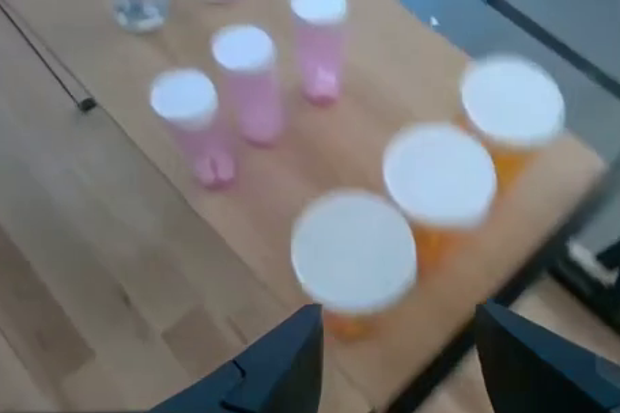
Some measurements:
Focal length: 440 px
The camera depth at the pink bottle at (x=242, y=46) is 7.8 inches.
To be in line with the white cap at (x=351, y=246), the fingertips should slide 0.6 inches to the left.
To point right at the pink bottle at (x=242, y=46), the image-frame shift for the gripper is up.
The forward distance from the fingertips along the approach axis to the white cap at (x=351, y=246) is 2.1 inches.
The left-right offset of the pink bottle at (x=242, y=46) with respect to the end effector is 2.6 inches to the left.
